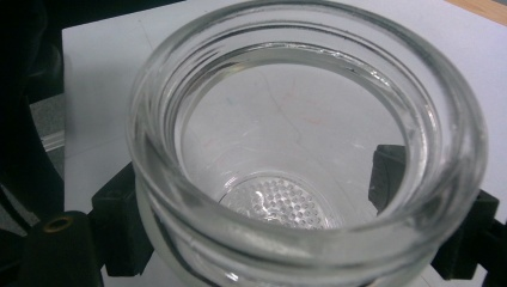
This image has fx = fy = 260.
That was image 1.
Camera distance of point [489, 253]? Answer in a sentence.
It's 65 mm away.
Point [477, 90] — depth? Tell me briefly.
Estimated at 255 mm.
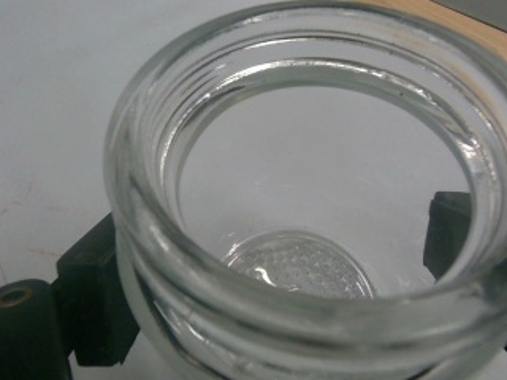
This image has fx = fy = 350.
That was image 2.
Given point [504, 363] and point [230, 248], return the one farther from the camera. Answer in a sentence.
My answer is point [230, 248].
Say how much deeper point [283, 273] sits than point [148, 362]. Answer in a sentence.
It's 27 mm farther away.
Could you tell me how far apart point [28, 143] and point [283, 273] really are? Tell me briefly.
roughly 162 mm
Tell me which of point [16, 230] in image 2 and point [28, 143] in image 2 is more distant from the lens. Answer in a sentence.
Point [28, 143] in image 2 is farther.
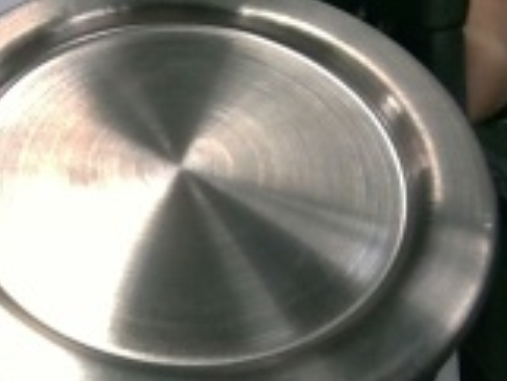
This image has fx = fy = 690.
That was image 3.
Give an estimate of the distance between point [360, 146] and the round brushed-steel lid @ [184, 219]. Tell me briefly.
Close to 27 mm.
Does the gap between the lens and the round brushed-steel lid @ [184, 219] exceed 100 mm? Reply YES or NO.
NO
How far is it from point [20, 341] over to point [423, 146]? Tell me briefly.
~57 mm
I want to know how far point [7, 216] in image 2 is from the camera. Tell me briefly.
Roughly 172 mm from the viewpoint.
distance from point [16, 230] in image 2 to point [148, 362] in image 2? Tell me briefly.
Close to 97 mm.
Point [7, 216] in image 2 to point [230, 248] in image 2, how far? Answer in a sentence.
They're about 110 mm apart.
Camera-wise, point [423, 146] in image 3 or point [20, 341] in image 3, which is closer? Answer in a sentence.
Pretty sure it's point [20, 341] in image 3.
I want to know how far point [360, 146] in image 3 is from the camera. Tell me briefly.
Maybe 96 mm.
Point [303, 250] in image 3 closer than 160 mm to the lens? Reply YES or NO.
YES
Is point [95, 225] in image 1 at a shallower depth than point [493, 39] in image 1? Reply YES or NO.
YES
